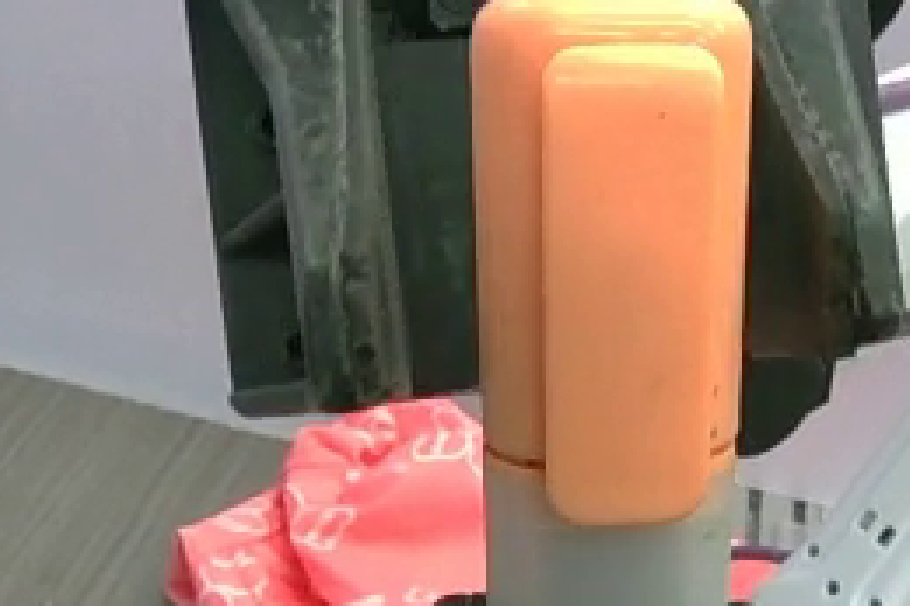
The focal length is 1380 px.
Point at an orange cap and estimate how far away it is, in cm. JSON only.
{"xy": [607, 75], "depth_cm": 10.7}
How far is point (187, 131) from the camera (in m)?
0.79
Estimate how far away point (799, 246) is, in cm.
12.6
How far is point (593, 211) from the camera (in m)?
0.11
